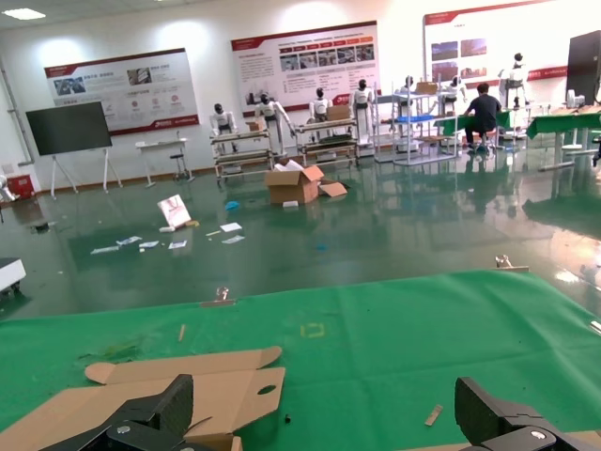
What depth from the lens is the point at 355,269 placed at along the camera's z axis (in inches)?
104.41

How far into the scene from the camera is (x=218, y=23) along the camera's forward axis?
4.878 meters

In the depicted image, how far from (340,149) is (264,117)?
138.7cm

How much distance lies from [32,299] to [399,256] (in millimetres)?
2687

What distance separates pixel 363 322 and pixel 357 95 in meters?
5.192

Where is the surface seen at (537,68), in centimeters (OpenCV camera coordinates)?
(313.1, -212.7, 484.4)

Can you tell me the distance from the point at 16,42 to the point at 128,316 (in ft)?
18.833

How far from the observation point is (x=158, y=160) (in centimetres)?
557.2

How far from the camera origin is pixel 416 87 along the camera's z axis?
494.9cm

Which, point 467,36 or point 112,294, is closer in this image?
point 112,294

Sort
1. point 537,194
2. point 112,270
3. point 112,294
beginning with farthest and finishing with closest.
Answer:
point 537,194
point 112,270
point 112,294

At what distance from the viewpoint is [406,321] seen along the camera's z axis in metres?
0.610

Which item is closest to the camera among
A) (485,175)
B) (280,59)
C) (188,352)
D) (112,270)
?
(188,352)

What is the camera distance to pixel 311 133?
5894 mm

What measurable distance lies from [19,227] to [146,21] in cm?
304.5

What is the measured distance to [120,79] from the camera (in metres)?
4.917

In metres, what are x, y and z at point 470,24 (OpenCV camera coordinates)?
(2.168, -2.613, 4.688)

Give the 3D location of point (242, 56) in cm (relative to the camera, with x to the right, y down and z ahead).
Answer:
(-82.5, -235.7, 505.1)

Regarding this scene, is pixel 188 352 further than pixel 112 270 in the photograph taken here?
No

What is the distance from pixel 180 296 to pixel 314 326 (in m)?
2.053

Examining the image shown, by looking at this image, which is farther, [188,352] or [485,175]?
[485,175]

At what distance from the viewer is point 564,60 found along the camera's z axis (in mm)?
4791

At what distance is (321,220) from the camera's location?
3757mm
